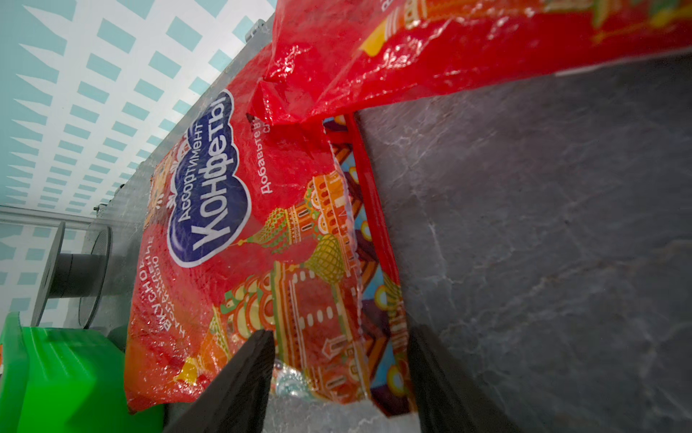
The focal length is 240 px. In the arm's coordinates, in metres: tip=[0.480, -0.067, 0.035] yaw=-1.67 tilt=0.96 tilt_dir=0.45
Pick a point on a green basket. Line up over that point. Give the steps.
Green basket: pixel (63, 367)
Spot straight below the gripper: (342, 348)
Error right in the picture ≈ -0.237 m
Error up in the picture ≈ -0.035 m
Picture right, in the arm's axes = (cos(yaw), sin(yaw)) = (cos(-1.67), sin(-1.67)) = (-0.099, -0.995)
Picture up, in the arm's axes = (-sin(yaw), cos(yaw)) = (0.995, -0.099)
Move = error right × picture right + error up × picture up = -0.237 × (-0.099, -0.995) + (-0.035) × (0.995, -0.099) = (-0.011, 0.239) m
Goal = tip + move = (0.480, -0.067) + (-0.011, 0.239) = (0.469, 0.172) m
Distance to move = √((-0.011)² + 0.239²) = 0.239 m
Lined up to begin with (within 0.02 m)? 0.239 ≥ 0.02, so no
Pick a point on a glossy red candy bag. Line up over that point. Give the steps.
Glossy red candy bag: pixel (263, 251)
Spot straight below the gripper: (342, 348)
Error right in the picture ≈ -0.044 m
Error up in the picture ≈ 0.038 m
Picture right, in the arm's axes = (cos(yaw), sin(yaw)) = (cos(-1.67), sin(-1.67)) = (-0.099, -0.995)
Picture up, in the arm's axes = (-sin(yaw), cos(yaw)) = (0.995, -0.099)
Move = error right × picture right + error up × picture up = -0.044 × (-0.099, -0.995) + 0.038 × (0.995, -0.099) = (0.042, 0.040) m
Goal = tip + move = (0.480, -0.067) + (0.042, 0.040) = (0.522, -0.027) m
Distance to move = √(0.042² + 0.040²) = 0.058 m
Lined up to begin with (within 0.02 m)? 0.058 ≥ 0.02, so no
